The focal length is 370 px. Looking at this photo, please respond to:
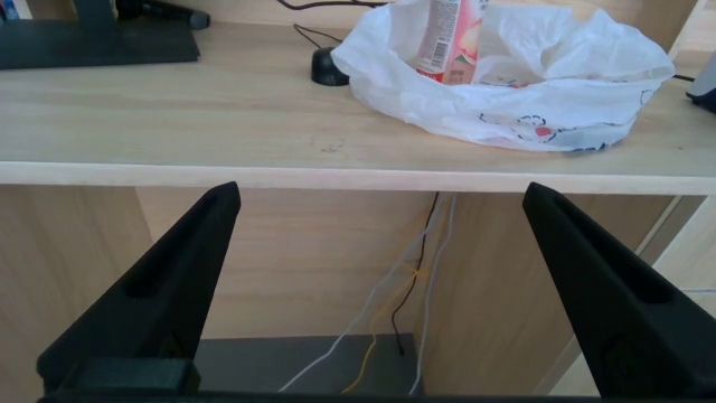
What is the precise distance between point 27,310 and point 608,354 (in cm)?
71.7

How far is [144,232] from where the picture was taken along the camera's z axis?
0.850 meters

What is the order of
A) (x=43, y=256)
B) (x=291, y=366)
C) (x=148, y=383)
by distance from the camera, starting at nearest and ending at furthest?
(x=148, y=383)
(x=43, y=256)
(x=291, y=366)

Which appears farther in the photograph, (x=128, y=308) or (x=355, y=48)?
(x=355, y=48)

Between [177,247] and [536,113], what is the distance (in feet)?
0.985

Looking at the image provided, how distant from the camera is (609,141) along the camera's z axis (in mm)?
341

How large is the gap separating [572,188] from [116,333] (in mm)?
325

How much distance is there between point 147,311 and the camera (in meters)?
0.075

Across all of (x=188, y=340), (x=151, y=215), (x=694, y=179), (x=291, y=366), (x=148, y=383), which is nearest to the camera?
(x=148, y=383)

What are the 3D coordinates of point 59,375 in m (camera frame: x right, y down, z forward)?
(-0.051, 0.028, 0.063)

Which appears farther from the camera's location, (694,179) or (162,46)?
(162,46)

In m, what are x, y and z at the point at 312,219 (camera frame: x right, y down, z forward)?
(-0.110, 0.023, 0.900)

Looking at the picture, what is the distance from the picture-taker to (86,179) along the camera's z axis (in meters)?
0.265

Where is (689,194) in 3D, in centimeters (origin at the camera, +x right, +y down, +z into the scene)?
(28.9, -1.5, 31.8)

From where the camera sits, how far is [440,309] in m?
0.948

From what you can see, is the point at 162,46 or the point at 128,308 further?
the point at 162,46

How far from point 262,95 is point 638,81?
15.72 inches

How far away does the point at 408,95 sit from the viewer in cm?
26.8

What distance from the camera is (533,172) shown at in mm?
296

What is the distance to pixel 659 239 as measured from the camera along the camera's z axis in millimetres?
370

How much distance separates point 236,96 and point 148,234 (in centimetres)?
63.9

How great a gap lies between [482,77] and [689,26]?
0.463 m

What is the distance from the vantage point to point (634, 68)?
38.8 cm
